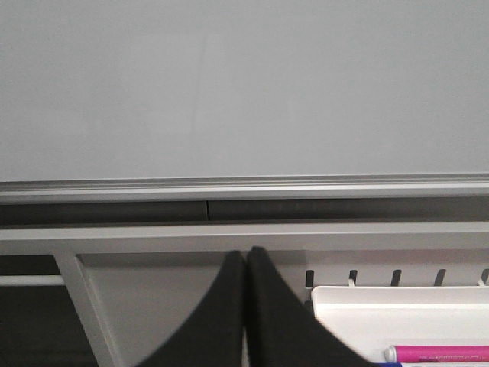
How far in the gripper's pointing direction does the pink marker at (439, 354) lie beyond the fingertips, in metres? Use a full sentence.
Along where the gripper points, the separation between its tips and the pink marker at (439, 354) is 0.136 metres.
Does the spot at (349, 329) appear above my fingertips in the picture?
No.
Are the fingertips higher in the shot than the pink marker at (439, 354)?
Yes.
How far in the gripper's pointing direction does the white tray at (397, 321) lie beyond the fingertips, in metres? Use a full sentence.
Along where the gripper points, the separation between its tips and the white tray at (397, 321) is 0.170 metres.
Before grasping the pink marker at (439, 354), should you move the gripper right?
yes
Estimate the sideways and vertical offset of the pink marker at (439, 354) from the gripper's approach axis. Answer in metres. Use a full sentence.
To line the gripper up with the pink marker at (439, 354) in its own frame, it should move 0.158 metres to the right and 0.173 metres down.
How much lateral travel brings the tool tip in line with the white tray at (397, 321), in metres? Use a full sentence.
The lateral shift required before the jaws line up with the white tray at (397, 321) is 0.136 metres to the right.
